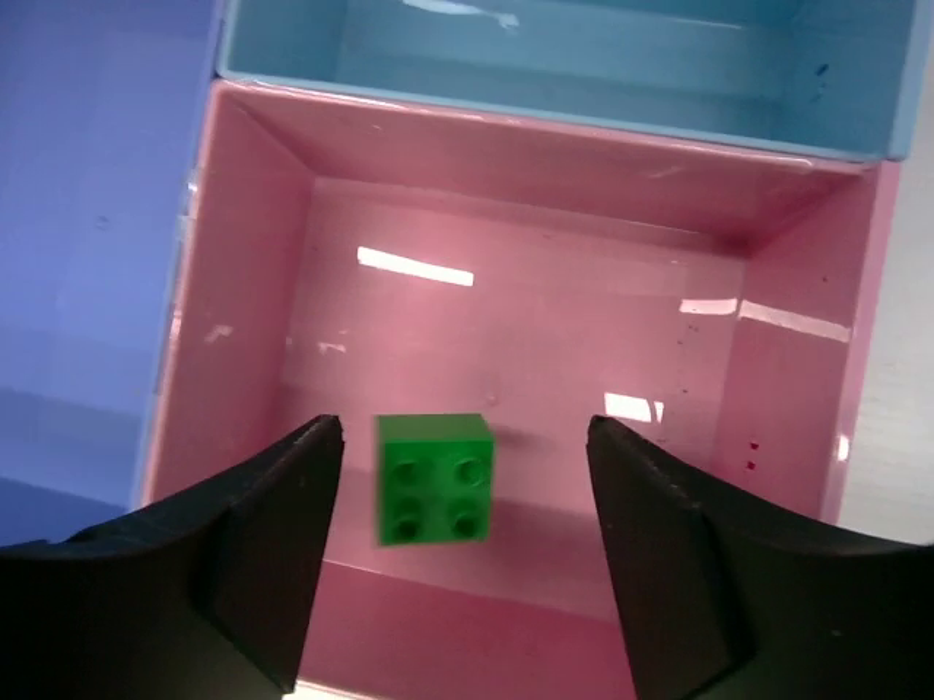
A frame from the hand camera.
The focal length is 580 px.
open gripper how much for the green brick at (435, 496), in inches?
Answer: 1.4 in, roughly.
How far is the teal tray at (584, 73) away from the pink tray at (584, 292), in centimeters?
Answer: ~7.8 cm
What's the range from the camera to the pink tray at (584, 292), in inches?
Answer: Roughly 8.0 in.
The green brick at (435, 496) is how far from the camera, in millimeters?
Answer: 181 mm, roughly.
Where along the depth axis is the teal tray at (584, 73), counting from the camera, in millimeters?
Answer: Approximately 204 mm.
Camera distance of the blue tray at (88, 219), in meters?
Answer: I'd say 0.226 m.
